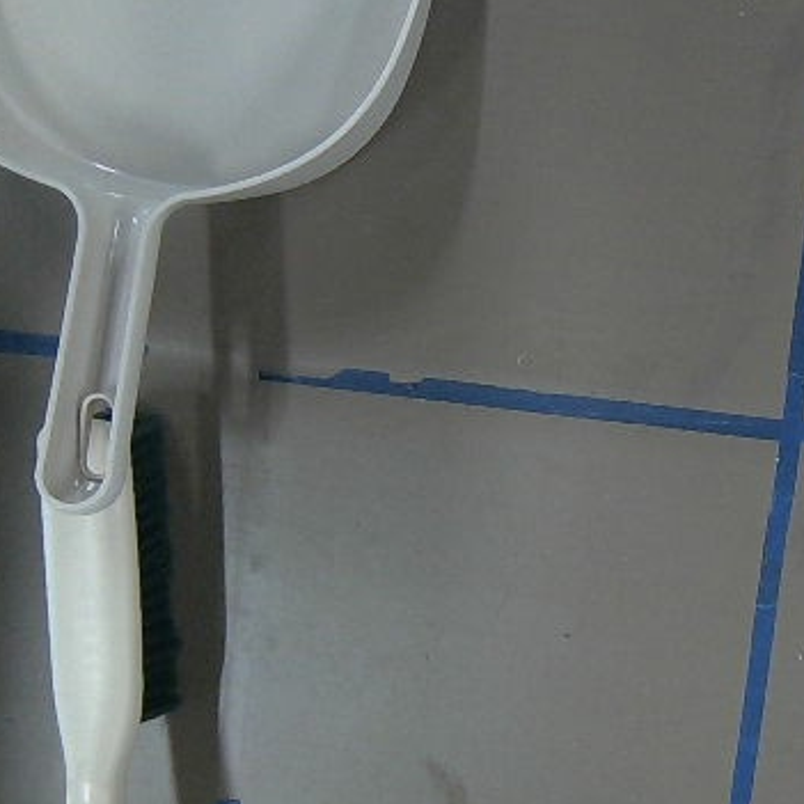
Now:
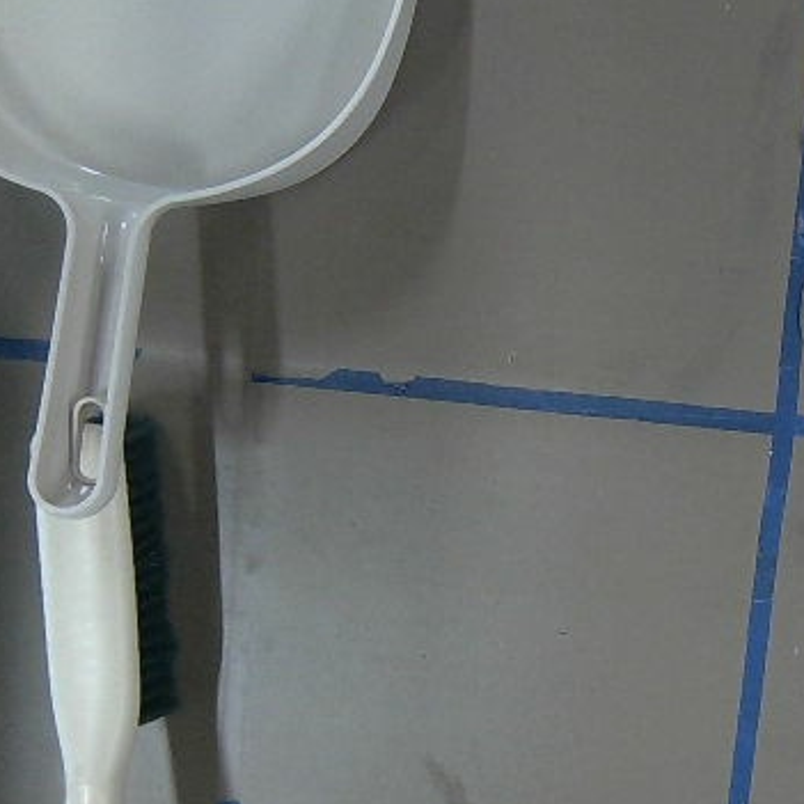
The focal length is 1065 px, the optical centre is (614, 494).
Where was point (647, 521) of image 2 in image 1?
[652, 525]
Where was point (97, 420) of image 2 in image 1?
[105, 416]
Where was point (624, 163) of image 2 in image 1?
[635, 168]
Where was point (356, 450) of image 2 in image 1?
[362, 450]
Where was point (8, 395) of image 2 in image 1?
[14, 389]
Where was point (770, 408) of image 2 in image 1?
[778, 415]
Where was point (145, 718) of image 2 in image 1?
[147, 715]
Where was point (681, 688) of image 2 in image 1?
[684, 693]
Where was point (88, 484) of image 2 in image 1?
[95, 480]
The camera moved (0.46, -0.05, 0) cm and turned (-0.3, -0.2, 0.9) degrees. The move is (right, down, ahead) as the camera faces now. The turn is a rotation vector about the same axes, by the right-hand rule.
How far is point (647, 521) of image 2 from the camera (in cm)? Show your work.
In image 1: (652, 525)
Lens distortion: small
With the camera's turn undone = (652, 525) rotated by (0.3, 0.2, -0.9) degrees = (656, 519)
Parallax in x = 656 − 647 = 9 px, too small to triangulate
Depth ≈ 50.6 cm
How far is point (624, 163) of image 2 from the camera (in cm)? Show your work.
In image 1: (635, 168)
Lens distortion: small
With the camera's turn undone = (635, 168) rotated by (0.3, 0.2, -0.9) degrees = (634, 162)
Parallax in x = 634 − 624 = 10 px
Pixels from centre = 634 − 614 = 20 px
Depth = (focal length × move right − pixels from centre × move ahead) ÷ parallax = (1065 × 0.46 − 20 × 0) ÷ 10 = (489.9 − 0) ÷ 10 = 489.9 ÷ 10 = 49.0 cm
